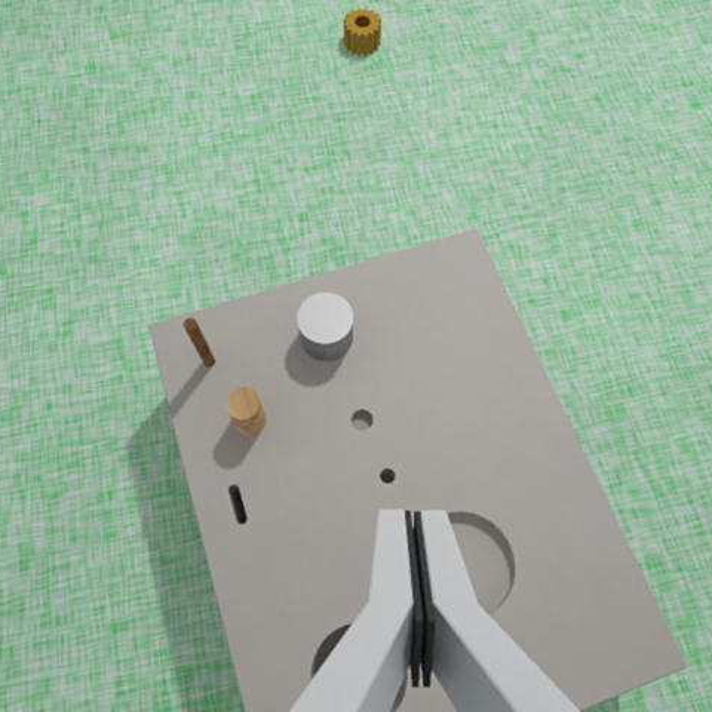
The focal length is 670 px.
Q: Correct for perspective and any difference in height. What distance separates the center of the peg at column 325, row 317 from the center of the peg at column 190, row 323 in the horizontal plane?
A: Around 5 cm
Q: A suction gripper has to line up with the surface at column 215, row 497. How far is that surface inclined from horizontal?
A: Around 0 degrees
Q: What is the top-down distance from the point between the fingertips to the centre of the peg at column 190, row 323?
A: Around 12 cm
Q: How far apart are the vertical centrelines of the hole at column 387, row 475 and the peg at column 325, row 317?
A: Around 7 cm
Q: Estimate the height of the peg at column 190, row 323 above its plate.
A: Around 4 cm
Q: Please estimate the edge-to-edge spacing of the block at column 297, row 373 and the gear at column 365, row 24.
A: Around 19 cm
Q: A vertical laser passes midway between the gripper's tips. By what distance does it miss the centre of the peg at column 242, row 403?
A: Around 9 cm
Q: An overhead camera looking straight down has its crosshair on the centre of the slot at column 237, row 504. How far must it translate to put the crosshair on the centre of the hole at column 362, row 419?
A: Around 6 cm
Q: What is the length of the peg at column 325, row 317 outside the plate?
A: Around 2 cm
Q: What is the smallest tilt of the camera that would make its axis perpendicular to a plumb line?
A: Around 68 degrees
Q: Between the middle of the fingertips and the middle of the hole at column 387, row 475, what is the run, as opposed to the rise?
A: Around 5 cm
